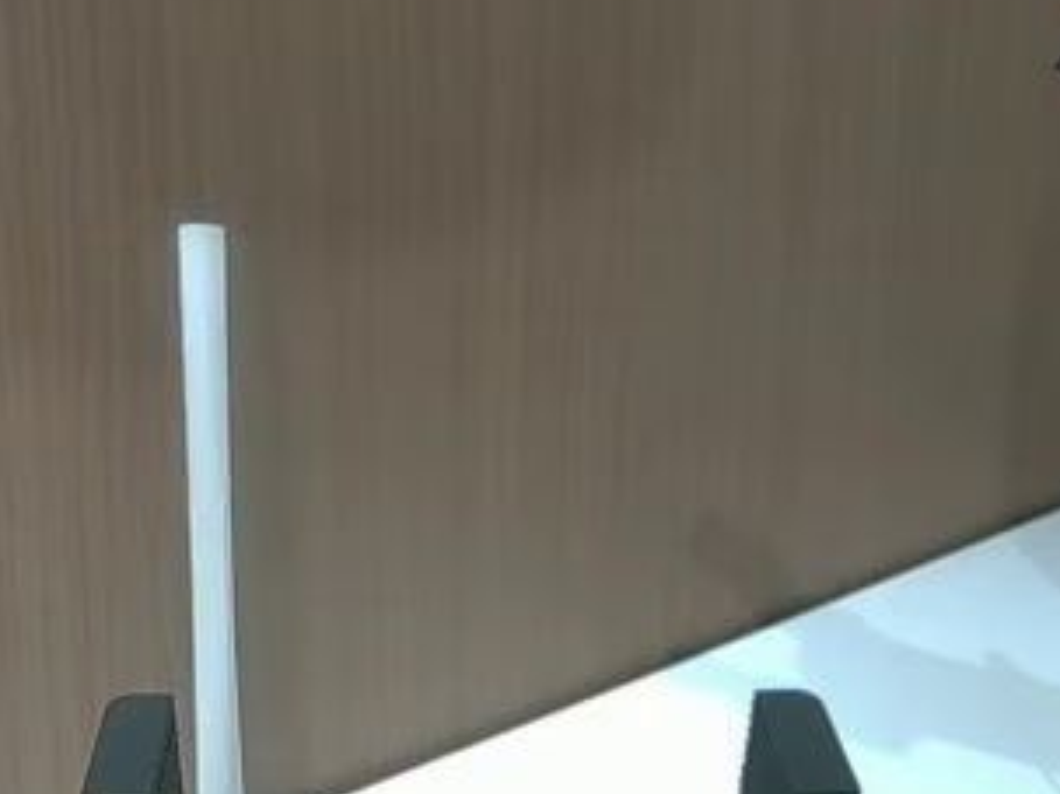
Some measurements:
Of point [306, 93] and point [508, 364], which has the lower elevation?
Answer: point [508, 364]
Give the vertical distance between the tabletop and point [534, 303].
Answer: around 16.1 centimeters
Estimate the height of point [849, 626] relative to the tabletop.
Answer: around 0.0 centimeters
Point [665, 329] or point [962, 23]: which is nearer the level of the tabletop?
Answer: point [665, 329]
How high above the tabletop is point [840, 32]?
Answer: around 25.1 centimeters
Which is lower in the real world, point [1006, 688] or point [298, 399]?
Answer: point [1006, 688]
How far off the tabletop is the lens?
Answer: around 25.1 centimeters
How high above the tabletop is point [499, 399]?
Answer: around 12.9 centimeters
